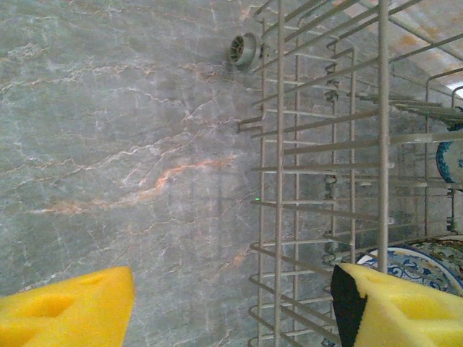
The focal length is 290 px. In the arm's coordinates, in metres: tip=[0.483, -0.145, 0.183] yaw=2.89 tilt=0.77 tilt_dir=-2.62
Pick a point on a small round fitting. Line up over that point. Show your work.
Small round fitting: at (242, 49)
Where the gripper would land: (117, 227)
Offset right in the picture ≈ 0.100 m
Offset up in the picture ≈ 0.160 m
Picture right, in the arm's axes = (cos(yaw), sin(yaw)) = (cos(2.89), sin(2.89)) = (-0.969, 0.249)
Picture up, in the arm's axes = (-sin(yaw), cos(yaw)) = (-0.249, -0.969)
Move = offset right × picture right + offset up × picture up = 0.100 × (-0.969, 0.249) + 0.160 × (-0.249, -0.969) = (-0.137, -0.130) m
Goal = tip + move = (0.483, -0.145) + (-0.137, -0.130) = (0.346, -0.275) m
Distance to move = √((-0.137)² + (-0.130)²) = 0.189 m
Lined up to begin with (within 0.02 m)? 0.189 ≥ 0.02, so no
